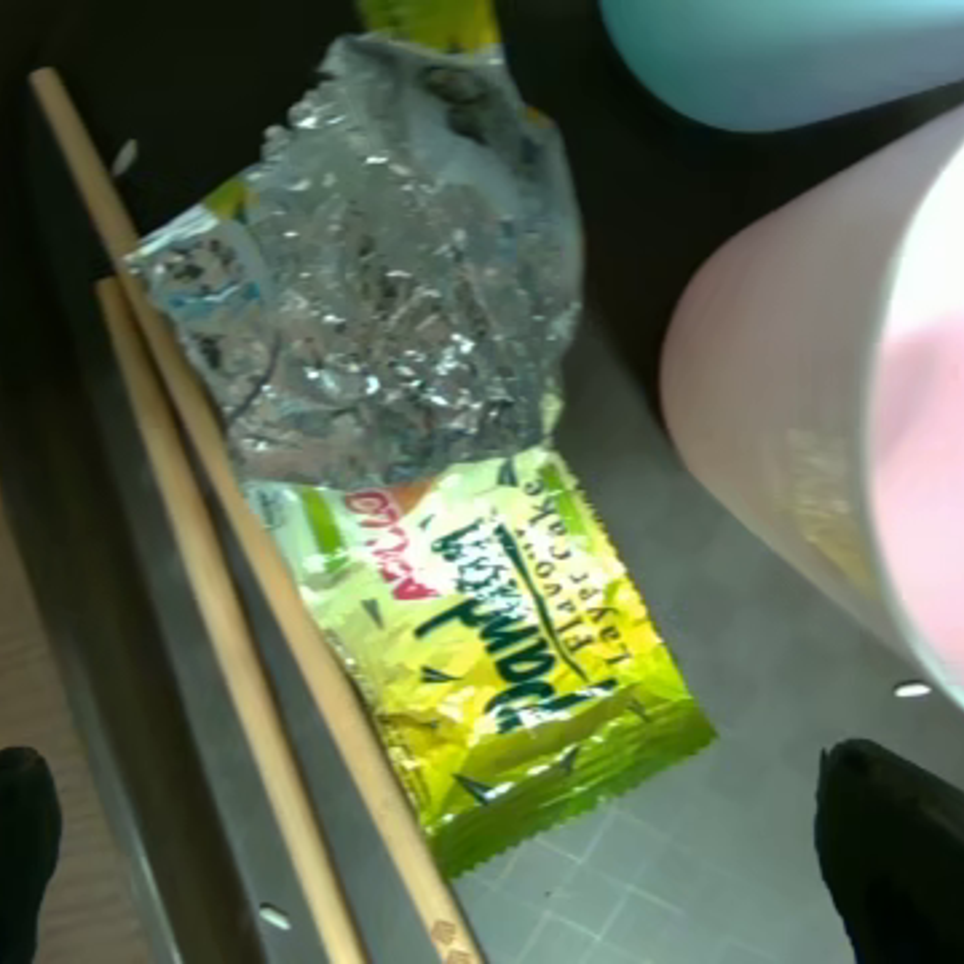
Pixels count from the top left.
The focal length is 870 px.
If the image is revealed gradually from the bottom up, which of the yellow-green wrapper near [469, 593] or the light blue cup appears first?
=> The yellow-green wrapper
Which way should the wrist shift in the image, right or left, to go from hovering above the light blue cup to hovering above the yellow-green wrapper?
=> Left
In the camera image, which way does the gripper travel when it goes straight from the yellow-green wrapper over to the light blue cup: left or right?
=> Right
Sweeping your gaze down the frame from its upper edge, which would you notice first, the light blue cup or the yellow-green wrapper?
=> The light blue cup
